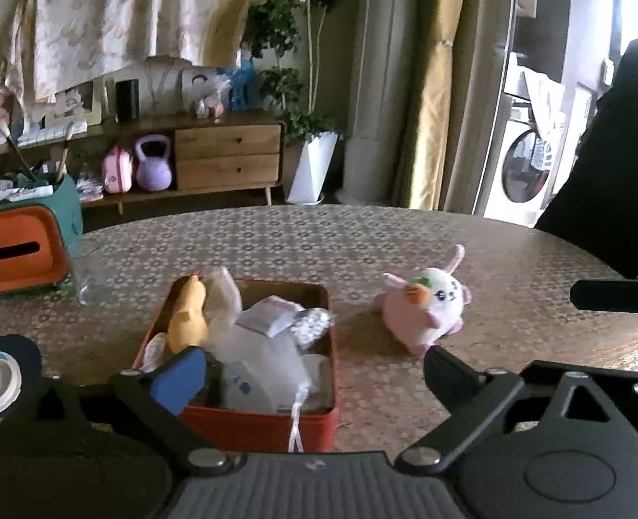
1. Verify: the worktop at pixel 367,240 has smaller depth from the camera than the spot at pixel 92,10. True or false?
True
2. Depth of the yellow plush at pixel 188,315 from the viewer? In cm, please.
About 34 cm
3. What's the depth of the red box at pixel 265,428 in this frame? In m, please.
About 0.26 m
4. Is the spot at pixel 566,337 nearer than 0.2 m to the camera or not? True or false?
False
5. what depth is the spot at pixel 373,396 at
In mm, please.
About 364 mm
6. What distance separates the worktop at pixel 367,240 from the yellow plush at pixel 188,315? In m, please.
About 0.40 m
